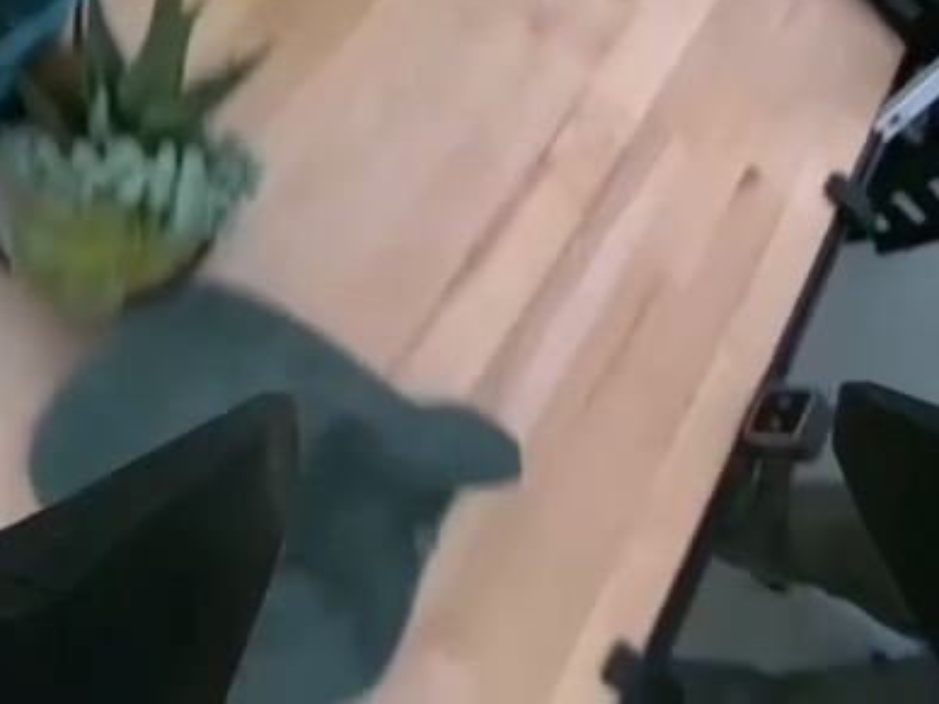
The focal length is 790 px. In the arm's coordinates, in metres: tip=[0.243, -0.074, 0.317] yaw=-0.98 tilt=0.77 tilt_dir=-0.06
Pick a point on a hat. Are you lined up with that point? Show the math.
Hat: pixel (349, 521)
Going straight down, the gripper lands at: (171, 450)
Error right in the picture ≈ 0.080 m
Error up in the picture ≈ -0.034 m
Picture right, in the arm's axes = (cos(yaw), sin(yaw)) = (cos(-0.98), sin(-0.98)) = (0.557, -0.830)
Picture up, in the arm's axes = (-sin(yaw), cos(yaw)) = (0.830, 0.557)
Move = error right × picture right + error up × picture up = 0.080 × (0.557, -0.830) + (-0.034) × (0.830, 0.557) = (0.016, -0.085) m
New position = tip + move = (0.243, -0.074) + (0.016, -0.085) = (0.259, -0.159) m
Length of the move = √(0.016² + (-0.085)²) = 0.086 m
Lined up (within 0.02 m)? 0.086 ≥ 0.02, so no
